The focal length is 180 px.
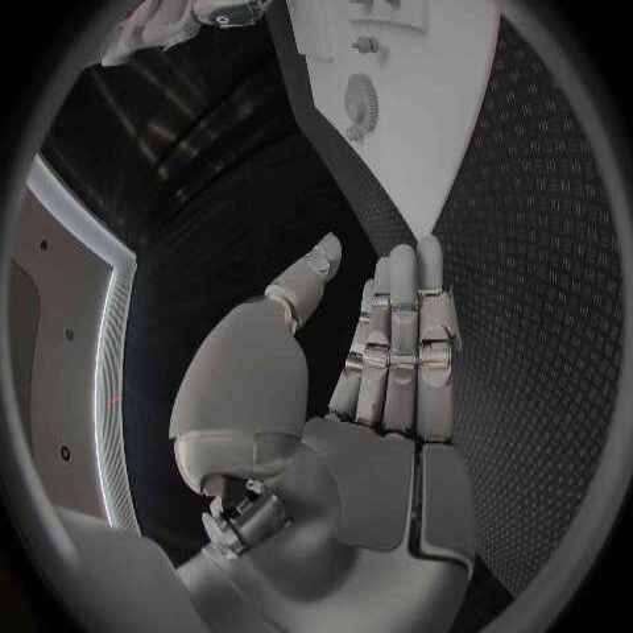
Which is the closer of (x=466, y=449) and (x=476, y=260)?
(x=476, y=260)

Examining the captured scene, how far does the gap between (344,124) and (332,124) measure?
0.053 m

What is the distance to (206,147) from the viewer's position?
3.666 feet

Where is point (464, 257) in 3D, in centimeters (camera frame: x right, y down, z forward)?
(12.5, -4.1, 12.4)

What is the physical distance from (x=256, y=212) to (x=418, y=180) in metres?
1.230

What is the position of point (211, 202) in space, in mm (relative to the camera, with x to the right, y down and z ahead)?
(-907, -770, 1242)

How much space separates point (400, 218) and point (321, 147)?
296 millimetres

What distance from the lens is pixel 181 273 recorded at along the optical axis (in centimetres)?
106.0

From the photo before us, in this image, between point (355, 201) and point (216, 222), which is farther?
point (216, 222)

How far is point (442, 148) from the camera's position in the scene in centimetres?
9.7

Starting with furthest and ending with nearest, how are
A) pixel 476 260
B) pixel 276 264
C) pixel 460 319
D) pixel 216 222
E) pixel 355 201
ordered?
pixel 216 222 > pixel 276 264 > pixel 355 201 > pixel 460 319 > pixel 476 260

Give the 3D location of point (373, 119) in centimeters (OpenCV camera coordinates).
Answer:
(5.8, -17.0, 14.4)

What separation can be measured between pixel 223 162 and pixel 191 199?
0.402 m

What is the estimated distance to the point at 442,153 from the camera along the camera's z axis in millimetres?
100

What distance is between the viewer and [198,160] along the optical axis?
1161mm

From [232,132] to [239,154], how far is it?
0.197 m

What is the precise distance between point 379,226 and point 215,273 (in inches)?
41.90

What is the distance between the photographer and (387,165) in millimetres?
174

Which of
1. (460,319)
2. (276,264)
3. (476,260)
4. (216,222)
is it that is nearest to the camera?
(476,260)

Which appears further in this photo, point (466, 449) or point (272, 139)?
point (272, 139)

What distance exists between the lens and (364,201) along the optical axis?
0.924 ft

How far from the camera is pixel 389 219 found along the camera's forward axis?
229mm

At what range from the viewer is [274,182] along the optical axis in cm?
122.2
